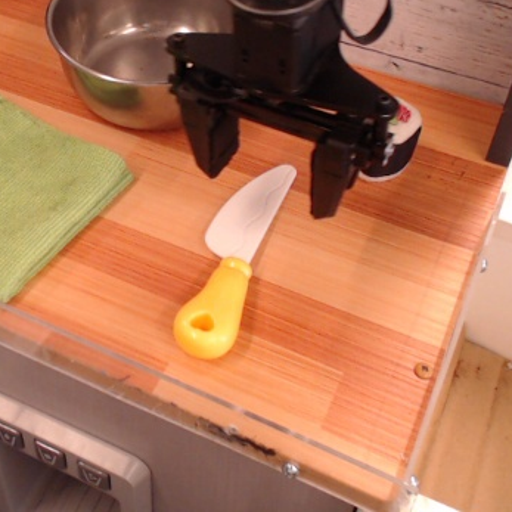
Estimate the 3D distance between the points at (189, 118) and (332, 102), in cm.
6.9
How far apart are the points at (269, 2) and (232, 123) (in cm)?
10.0
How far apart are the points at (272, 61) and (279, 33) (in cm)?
1.5
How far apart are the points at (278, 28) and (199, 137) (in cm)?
7.9
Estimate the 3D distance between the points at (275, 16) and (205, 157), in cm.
10.0
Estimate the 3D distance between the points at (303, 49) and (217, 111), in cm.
6.3
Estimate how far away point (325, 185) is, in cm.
37.4
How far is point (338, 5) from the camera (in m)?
0.363
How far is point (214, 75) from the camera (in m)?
0.391
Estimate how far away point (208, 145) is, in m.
0.401
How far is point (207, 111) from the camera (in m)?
0.387
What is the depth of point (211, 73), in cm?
38.7
